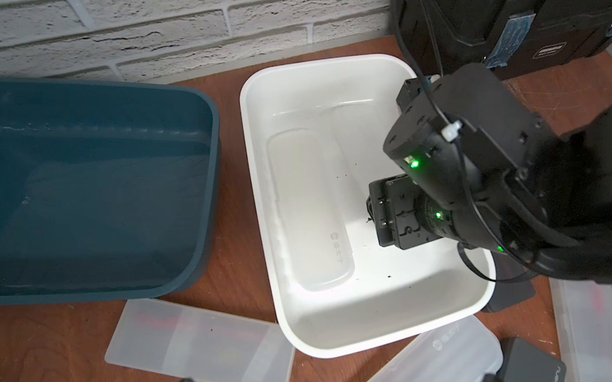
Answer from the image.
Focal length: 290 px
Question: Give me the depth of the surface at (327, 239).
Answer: Somewhere near 36.8 centimeters.

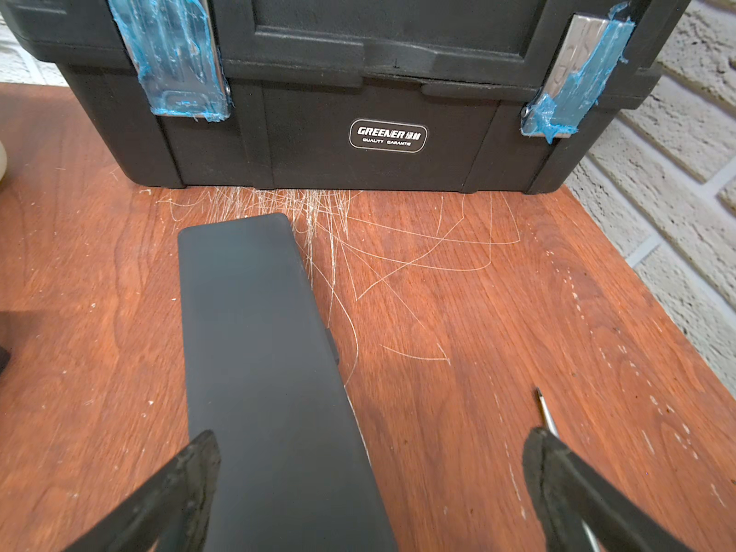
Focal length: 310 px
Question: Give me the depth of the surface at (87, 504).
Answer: Somewhere near 12.8 centimeters.

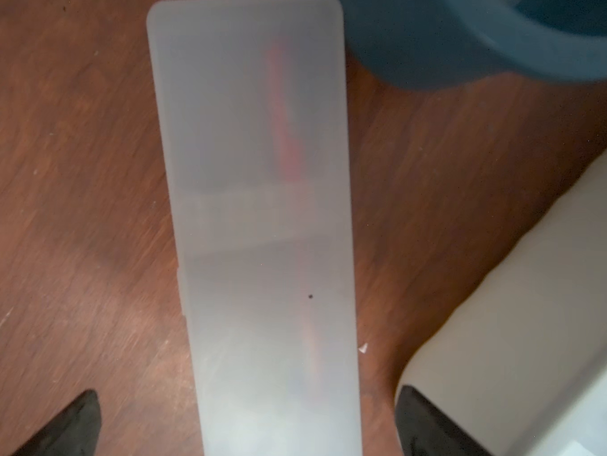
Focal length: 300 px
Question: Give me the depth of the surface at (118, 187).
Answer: Somewhere near 12.1 centimeters.

